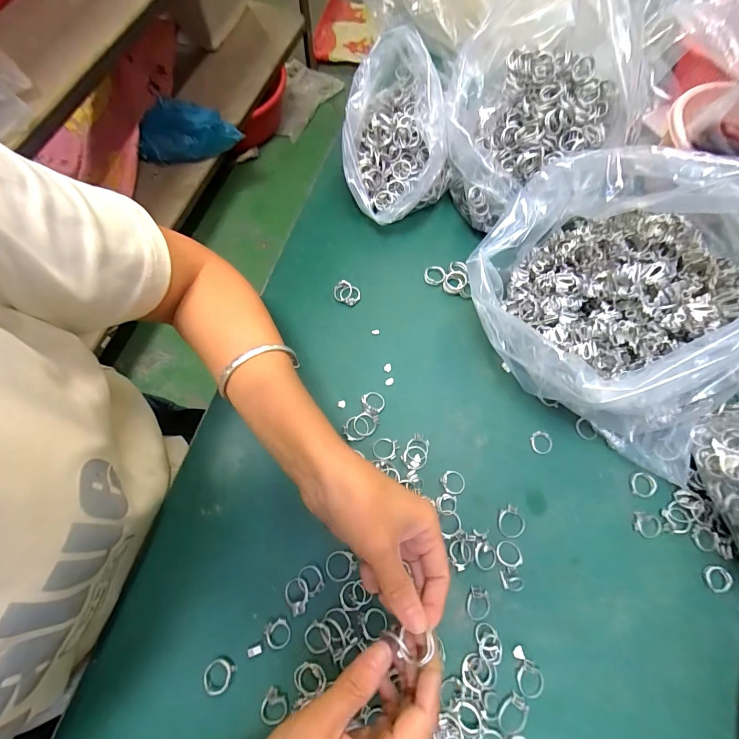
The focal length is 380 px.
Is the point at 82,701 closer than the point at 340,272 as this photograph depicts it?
Yes

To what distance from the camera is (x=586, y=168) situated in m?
0.290

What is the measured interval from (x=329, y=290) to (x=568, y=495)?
30.0 cm

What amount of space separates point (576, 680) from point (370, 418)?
0.838 ft

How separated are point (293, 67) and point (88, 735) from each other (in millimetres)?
1868

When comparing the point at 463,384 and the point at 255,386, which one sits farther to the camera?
the point at 463,384

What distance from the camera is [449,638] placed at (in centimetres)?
30.6

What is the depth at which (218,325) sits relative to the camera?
0.289m

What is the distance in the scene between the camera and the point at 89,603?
0.751 feet

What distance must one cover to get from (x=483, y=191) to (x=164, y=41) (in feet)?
4.080

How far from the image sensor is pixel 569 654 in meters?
0.305

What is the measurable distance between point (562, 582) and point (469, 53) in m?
0.473

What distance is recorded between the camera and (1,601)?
0.557 feet

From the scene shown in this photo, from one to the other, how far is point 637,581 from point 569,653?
3.21 inches

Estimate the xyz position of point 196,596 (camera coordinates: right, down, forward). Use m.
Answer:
(-0.139, 0.181, 0.304)

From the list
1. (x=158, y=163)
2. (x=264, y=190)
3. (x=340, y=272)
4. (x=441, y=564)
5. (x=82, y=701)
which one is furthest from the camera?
(x=264, y=190)

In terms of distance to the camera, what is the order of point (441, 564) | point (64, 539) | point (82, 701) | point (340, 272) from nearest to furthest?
1. point (64, 539)
2. point (441, 564)
3. point (82, 701)
4. point (340, 272)

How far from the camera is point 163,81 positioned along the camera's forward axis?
1.185 meters

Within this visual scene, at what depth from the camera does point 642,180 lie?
28.7 cm

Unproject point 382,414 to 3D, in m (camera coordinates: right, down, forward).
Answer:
(0.011, 0.042, 0.364)

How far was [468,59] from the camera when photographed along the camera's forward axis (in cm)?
35.4

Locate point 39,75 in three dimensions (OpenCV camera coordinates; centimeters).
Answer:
(-67.9, -60.4, 76.3)

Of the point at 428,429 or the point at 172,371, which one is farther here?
the point at 172,371
